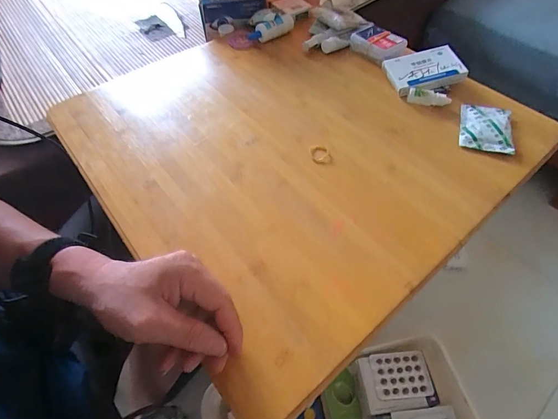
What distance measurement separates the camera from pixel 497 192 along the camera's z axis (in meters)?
0.414

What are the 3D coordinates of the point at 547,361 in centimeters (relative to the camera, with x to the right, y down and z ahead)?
(66.2, 37.4, 80.6)

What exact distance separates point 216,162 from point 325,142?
160 mm

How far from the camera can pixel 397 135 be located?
471 millimetres

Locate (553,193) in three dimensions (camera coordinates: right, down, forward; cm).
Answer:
(88.2, -5.2, 104.3)

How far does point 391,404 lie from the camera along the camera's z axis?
0.448 m

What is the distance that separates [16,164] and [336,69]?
566 mm

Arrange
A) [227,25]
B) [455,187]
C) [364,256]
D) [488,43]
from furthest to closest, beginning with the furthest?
[488,43]
[227,25]
[455,187]
[364,256]

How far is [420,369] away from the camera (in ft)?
1.556

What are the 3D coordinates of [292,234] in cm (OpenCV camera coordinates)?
(1.6, 2.8, 38.4)

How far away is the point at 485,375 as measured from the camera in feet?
2.756

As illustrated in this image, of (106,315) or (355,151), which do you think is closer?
(106,315)

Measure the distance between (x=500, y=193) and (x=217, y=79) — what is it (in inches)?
18.54

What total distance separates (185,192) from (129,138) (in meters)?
0.149

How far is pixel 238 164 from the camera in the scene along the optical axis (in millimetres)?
443

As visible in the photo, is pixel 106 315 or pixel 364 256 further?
pixel 364 256

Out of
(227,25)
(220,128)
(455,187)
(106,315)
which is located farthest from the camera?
(227,25)

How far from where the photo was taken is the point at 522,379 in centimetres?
81.2

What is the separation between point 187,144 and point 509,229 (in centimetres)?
86.9

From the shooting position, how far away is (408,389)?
18.04 inches

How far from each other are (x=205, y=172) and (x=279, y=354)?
0.245m

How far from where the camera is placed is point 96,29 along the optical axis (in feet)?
2.498
